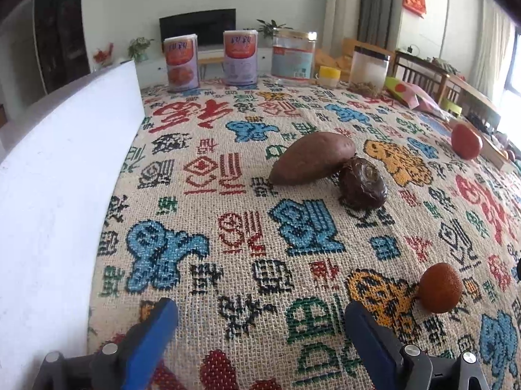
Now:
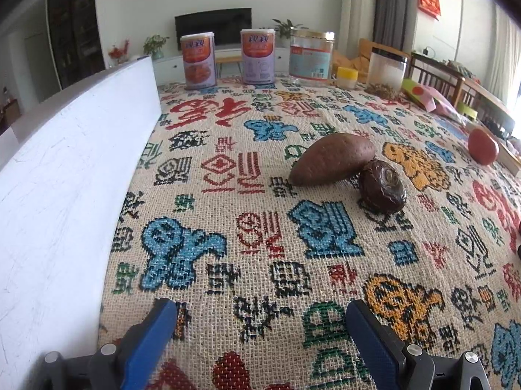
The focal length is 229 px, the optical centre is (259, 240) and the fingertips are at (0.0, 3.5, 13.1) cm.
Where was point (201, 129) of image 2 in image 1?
[183, 132]
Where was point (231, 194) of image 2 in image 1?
[213, 195]
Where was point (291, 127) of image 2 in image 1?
[272, 128]
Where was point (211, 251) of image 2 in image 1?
[194, 252]
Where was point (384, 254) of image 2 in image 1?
[365, 250]
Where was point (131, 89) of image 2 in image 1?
[113, 94]
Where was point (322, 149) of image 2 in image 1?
[302, 148]
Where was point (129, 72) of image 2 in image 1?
[111, 77]
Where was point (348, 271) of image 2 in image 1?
[330, 267]
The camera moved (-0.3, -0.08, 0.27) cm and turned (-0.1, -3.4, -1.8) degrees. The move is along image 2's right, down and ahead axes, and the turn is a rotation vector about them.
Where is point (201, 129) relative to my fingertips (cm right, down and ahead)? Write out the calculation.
Same point in image 1: (183, 132)
Lens distortion: too large to triangulate
Depth by eye ≈ 24.4 cm
Right of the camera ≈ -6.9 cm
Down from the camera ≈ -13.2 cm
From the fingertips = (right, down, depth) - fingertips = (-6.9, -13.2, 24.4) - (0.0, 3.5, 13.1) = (-6.9, -16.7, 11.3) cm
Would closing now pinch that exact spot? no
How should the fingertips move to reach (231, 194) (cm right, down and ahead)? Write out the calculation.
Same point in image 1: (213, 195)
Lens distortion: small
With the camera's turn undone = (213, 195) rotated by (0.1, 3.4, 1.8) degrees = (228, 194)
Disparity in x = 228 - 231 = -3 px, too small to triangulate
Depth by eye ≈ 17.1 cm
Right of the camera = (x - centre x) * depth / focal length = (231 - 259) * 17.1 / 229 = -2.1 cm
Down from the camera = (y - centre y) * depth / focal length = (194 - 240) * 17.1 / 229 = -3.4 cm
From the fingertips = (right, down, depth) - fingertips = (-2.1, -3.4, 17.1) - (0.0, 3.5, 13.1) = (-2.1, -6.9, 4.0) cm
Would closing now pinch that exact spot? no
